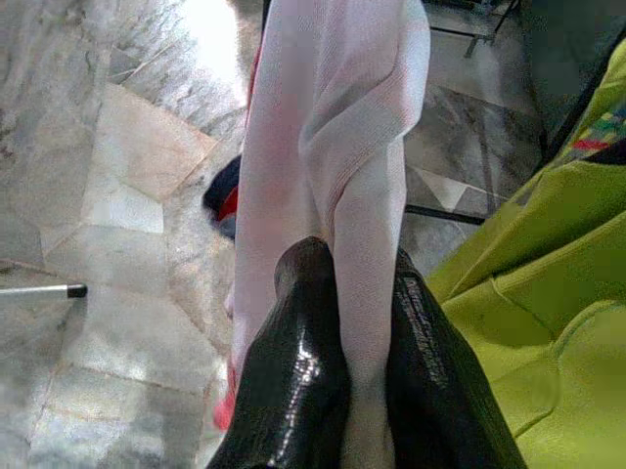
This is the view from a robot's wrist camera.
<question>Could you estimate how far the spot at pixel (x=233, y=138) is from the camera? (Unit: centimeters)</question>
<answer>Approximately 92.6 cm</answer>
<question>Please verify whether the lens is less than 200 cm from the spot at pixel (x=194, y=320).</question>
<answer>Yes</answer>
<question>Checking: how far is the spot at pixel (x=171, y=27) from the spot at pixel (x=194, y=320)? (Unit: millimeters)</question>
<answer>Approximately 809 mm</answer>
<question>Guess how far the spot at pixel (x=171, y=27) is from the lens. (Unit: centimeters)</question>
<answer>Approximately 106.6 cm</answer>
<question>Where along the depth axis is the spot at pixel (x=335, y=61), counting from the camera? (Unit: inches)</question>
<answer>Approximately 3.2 in</answer>
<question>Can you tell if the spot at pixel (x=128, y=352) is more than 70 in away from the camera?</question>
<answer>No</answer>
